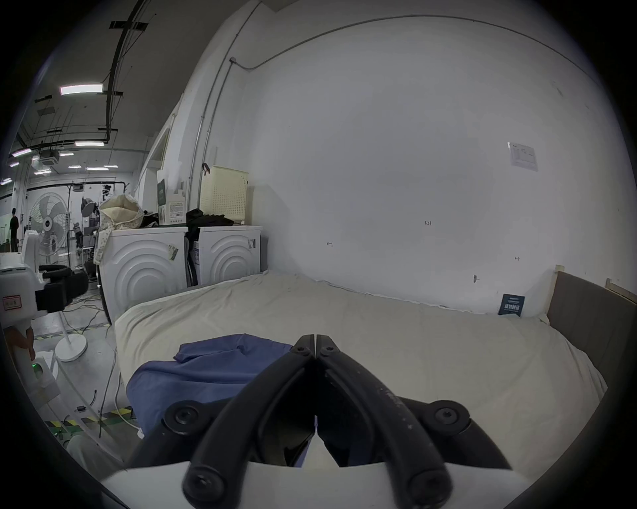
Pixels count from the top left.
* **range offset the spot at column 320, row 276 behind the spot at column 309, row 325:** 57.0 cm.
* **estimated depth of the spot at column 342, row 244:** 114.1 cm.
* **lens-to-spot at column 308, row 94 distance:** 117.9 cm.
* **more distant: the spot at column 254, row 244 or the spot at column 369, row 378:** The spot at column 254, row 244.
